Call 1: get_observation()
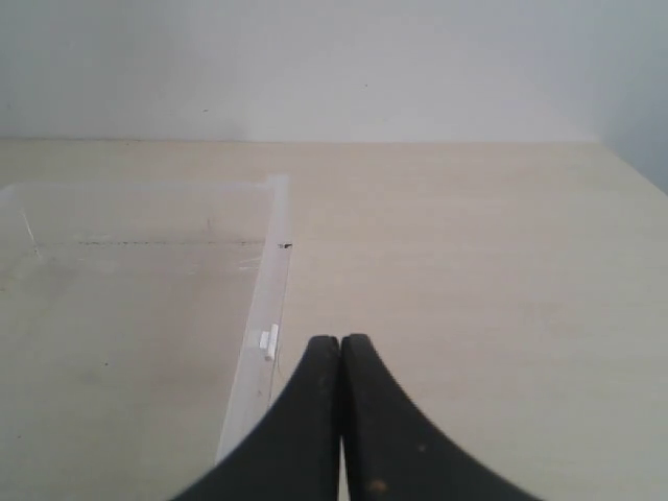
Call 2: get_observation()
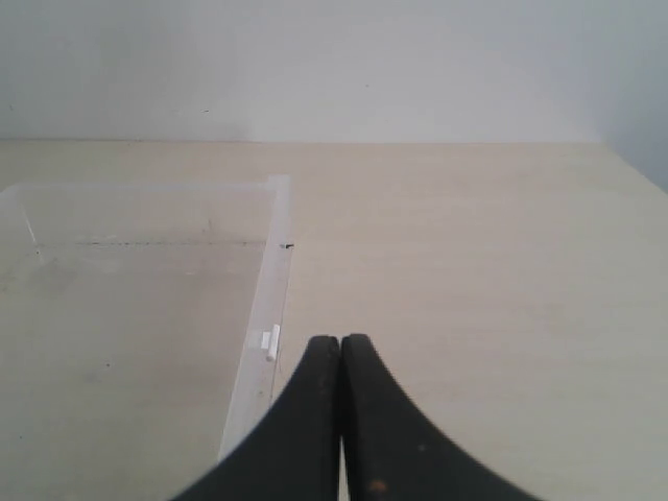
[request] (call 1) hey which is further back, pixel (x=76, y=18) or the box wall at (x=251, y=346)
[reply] pixel (x=76, y=18)
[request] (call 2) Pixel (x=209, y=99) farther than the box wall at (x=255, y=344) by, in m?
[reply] ~0.349 m
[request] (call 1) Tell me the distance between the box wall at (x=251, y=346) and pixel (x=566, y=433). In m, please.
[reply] ~0.189 m
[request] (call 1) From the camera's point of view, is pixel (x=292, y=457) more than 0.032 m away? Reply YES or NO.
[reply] YES
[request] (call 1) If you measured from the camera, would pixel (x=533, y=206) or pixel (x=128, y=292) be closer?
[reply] pixel (x=128, y=292)
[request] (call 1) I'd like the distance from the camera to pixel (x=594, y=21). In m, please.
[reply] ~0.569 m
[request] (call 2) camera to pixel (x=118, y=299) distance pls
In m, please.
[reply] ~0.371 m
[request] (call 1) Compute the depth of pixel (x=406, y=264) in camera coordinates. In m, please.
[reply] ~0.426 m
